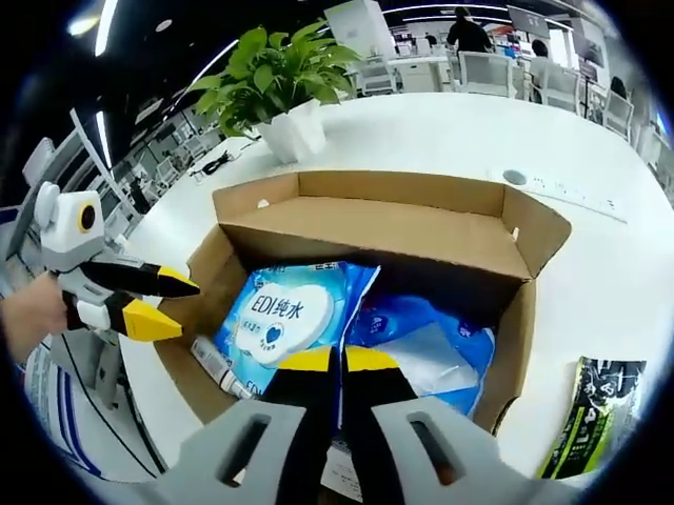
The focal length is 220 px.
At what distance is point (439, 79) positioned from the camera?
2238 mm

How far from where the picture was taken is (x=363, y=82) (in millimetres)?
2405

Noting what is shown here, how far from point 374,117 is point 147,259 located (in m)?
0.829

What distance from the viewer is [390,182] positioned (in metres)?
0.264

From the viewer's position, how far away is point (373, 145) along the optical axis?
0.429m

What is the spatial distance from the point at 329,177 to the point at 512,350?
0.975ft

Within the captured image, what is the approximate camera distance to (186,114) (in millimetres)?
4177

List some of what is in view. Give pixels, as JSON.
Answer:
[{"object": "dark green packet", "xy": [591, 410]}]

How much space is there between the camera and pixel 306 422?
2.06 inches

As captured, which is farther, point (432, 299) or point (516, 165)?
point (516, 165)

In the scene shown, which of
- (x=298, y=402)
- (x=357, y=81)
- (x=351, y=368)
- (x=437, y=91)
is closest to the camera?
(x=298, y=402)

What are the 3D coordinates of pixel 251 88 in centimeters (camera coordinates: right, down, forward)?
(-17.3, -31.8, 33.2)

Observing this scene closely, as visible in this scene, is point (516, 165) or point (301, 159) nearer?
point (516, 165)

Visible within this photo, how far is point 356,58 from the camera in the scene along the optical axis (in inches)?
13.63

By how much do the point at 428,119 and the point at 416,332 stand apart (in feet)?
1.746

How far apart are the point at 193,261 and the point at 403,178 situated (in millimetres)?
264

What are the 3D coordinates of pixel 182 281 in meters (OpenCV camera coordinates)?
(-0.150, 0.032, 0.175)

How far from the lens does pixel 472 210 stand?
0.218 m
